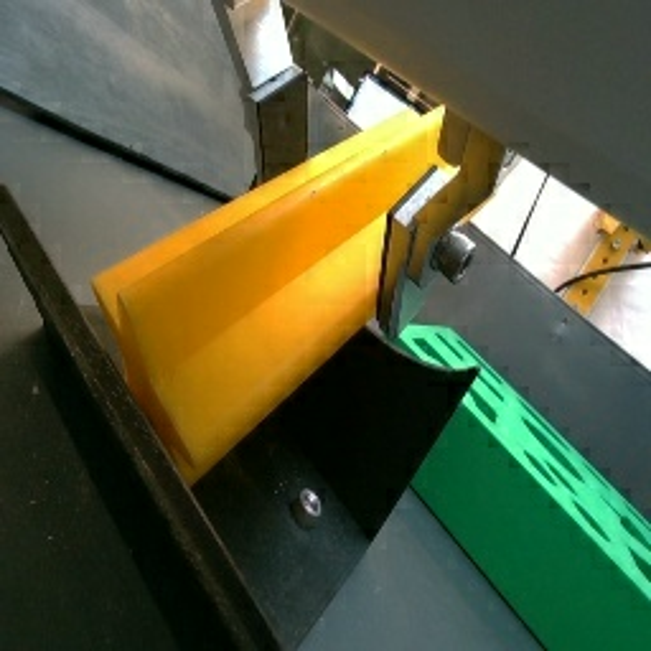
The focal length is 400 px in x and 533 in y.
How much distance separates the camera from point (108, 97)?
0.30m

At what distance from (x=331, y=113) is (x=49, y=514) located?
2.121 feet

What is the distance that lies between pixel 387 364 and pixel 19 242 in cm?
12.3

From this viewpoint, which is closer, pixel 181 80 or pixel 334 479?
pixel 334 479

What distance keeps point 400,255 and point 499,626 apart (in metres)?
0.17

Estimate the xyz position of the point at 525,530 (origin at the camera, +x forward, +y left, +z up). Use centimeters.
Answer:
(20.7, -10.9, -8.1)

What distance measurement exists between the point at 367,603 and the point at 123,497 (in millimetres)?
91

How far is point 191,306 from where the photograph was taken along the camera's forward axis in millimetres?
97

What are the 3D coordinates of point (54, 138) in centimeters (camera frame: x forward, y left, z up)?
(26.3, 17.6, 9.4)

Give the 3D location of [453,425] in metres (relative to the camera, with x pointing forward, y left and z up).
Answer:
(0.224, -0.077, -0.043)

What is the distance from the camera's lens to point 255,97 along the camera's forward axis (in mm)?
130

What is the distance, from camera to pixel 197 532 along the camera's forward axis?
78mm

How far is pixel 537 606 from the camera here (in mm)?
203

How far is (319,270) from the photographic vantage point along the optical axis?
0.12 metres

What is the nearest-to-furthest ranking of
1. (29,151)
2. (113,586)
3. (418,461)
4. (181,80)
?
(113,586)
(418,461)
(29,151)
(181,80)

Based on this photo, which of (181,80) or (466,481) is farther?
(181,80)

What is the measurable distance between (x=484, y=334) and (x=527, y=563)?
1.205ft

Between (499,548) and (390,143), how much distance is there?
0.17m

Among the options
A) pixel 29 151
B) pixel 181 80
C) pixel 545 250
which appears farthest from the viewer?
pixel 545 250

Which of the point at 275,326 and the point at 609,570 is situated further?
the point at 609,570

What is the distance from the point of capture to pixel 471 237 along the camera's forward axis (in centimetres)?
56.7

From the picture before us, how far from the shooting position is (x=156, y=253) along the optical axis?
0.362 feet

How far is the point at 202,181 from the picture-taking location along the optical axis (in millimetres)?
389
